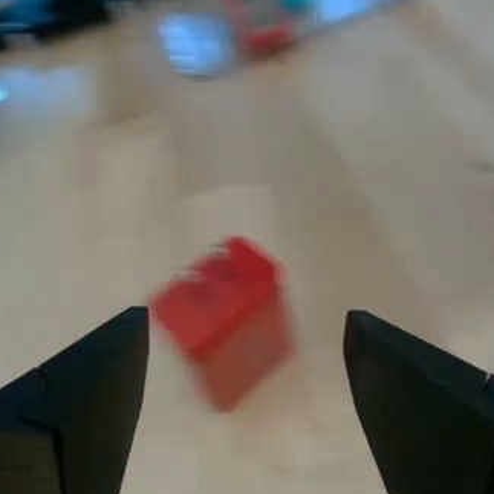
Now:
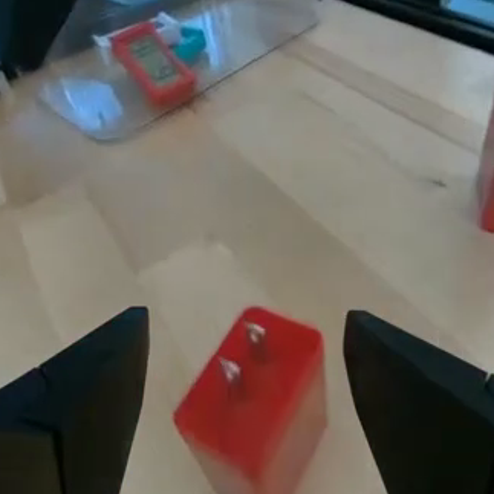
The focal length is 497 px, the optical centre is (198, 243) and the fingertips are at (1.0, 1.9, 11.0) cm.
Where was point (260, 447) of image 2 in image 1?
[211, 336]
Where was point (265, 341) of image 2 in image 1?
[233, 263]
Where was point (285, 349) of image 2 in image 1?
[247, 273]
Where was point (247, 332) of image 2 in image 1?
[222, 255]
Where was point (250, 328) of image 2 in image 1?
[223, 249]
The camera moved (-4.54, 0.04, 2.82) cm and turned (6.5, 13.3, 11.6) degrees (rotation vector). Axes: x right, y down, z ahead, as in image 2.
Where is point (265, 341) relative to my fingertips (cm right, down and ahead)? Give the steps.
In image 1: (233, 263)
Lens distortion: small
Corrected for the turn = (233, 263) rotated by (-6.5, -13.3, -11.6) degrees = (127, 325)
Parallax in x = 127 - 265 = -138 px
Pixels from centre = 127 - 198 = -71 px
Depth = (focal length * move right - pixels from centre * move ahead) / parallax = (497 * (-4.54) - (-71) * 2.82) / (-138) = (-2256.38 - (-200.22)) / (-138) = -2056.16 / (-138) = 14.9 cm
Right of the camera = (x - centre x) * depth / focal length = (265 - 198) * 14.9 / 497 = 2.0 cm
Down from the camera = (y - centre y) * depth / focal length = (341 - 243) * 14.9 / 497 = 2.9 cm
From the fingertips = (right, down, depth) - fingertips = (2.0, 2.9, 14.9) - (1.0, 1.9, 11.0) = (1.0, 1.0, 3.9) cm
Between the fingers? no
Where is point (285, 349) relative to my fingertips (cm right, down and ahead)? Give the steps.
In image 1: (247, 273)
Lens distortion: small
Corrected for the turn = (247, 273) rotated by (-6.5, -13.3, -11.6) degrees = (143, 331)
Parallax in x = 143 - 285 = -142 px
Pixels from centre = 143 - 198 = -55 px
Depth = (focal length * move right - pixels from centre * move ahead) / parallax = (497 * (-4.54) - (-55) * 2.82) / (-142) = (-2256.38 - (-155.1)) / (-142) = -2101.28 / (-142) = 14.8 cm
Right of the camera = (x - centre x) * depth / focal length = (285 - 198) * 14.8 / 497 = 2.6 cm
Down from the camera = (y - centre y) * depth / focal length = (349 - 243) * 14.8 / 497 = 3.2 cm
From the fingertips = (right, down, depth) - fingertips = (2.6, 3.2, 14.8) - (1.0, 1.9, 11.0) = (1.6, 1.3, 3.8) cm
Between the fingers? no
